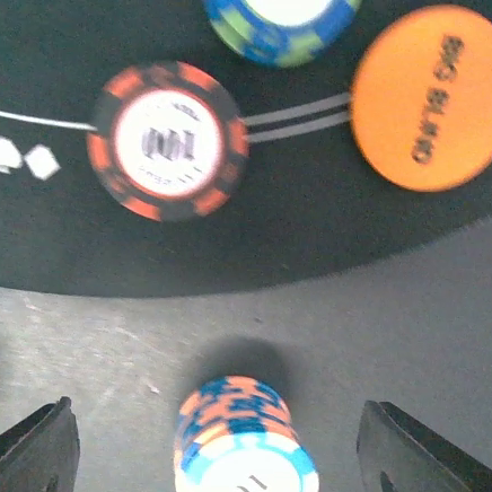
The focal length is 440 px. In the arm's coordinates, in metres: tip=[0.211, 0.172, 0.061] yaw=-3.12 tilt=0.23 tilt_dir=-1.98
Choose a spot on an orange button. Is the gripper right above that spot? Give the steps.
Orange button: at (438, 85)
Going straight down, the gripper lands at: (202, 334)
Offset right in the image ≈ 0.068 m
Offset up in the image ≈ 0.076 m
Image right, in the arm's axes = (cos(yaw), sin(yaw)) = (cos(-3.12), sin(-3.12)) = (-1.000, -0.022)
Image up, in the arm's axes = (-sin(yaw), cos(yaw)) = (0.022, -1.000)
Move = offset right × image right + offset up × image up = 0.068 × (-1.000, -0.022) + 0.076 × (0.022, -1.000) = (-0.066, -0.077) m
Goal = tip + move = (0.211, 0.172) + (-0.066, -0.077) = (0.145, 0.095) m
Length of the move = √((-0.066)² + (-0.077)²) = 0.101 m
Lined up (within 0.02 m)? 0.101 ≥ 0.02, so no
